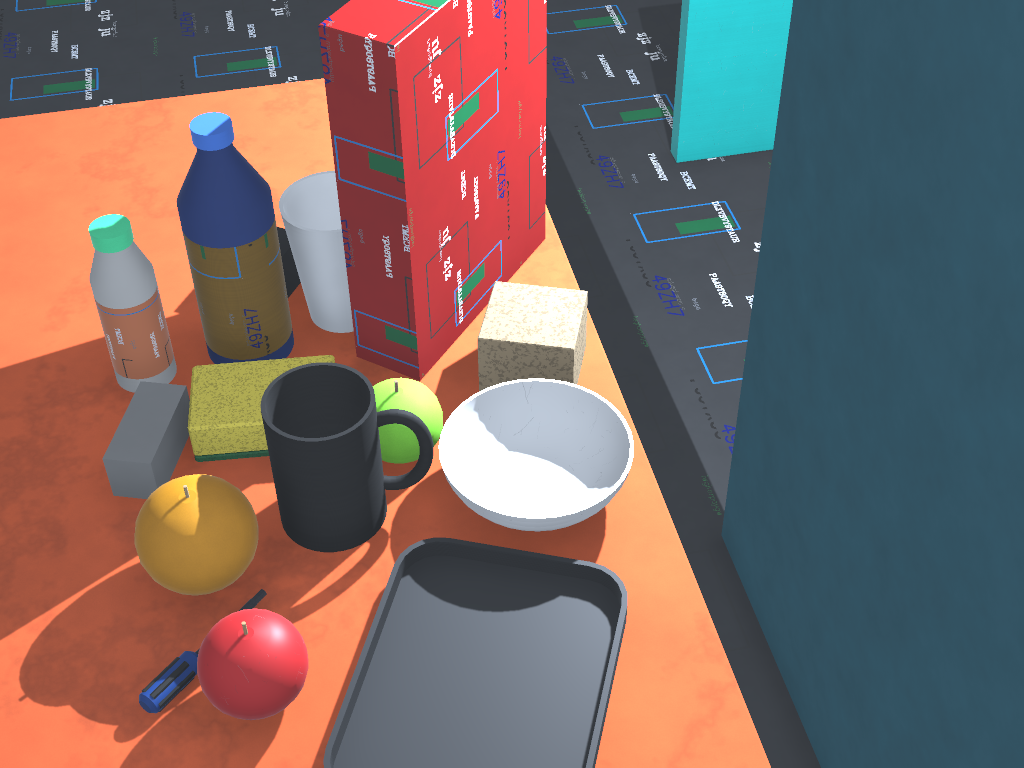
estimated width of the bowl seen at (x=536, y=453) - 0.14 m
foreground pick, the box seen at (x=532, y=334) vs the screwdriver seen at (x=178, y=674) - the screwdriver
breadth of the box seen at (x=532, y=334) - 0.08 m
